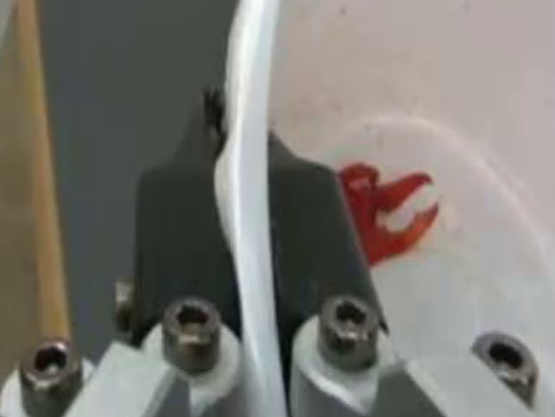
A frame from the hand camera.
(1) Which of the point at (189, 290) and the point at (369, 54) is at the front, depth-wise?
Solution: the point at (189, 290)
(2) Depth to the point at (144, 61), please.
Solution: approx. 42.6 cm
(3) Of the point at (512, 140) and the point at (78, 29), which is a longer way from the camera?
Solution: the point at (78, 29)
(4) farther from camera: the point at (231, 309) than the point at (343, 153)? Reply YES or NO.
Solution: NO
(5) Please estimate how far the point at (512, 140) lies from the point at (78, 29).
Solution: approx. 28.2 cm
